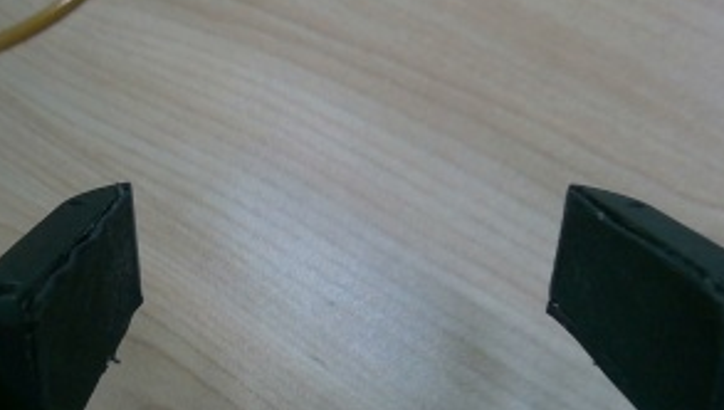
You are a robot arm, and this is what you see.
> How far back from the surface at (127, 379) is the surface at (490, 174) along the optical axis in mm?
28
> What's the distance from my viewpoint to the surface at (40, 38) in mm?
171
> What's the distance from my viewpoint to the surface at (70, 80) in mm?
165
> What's the depth of the surface at (473, 243) in this frame in mm?
151
> Distance from the surface at (70, 82) to the surface at (490, 174) in mm?
136
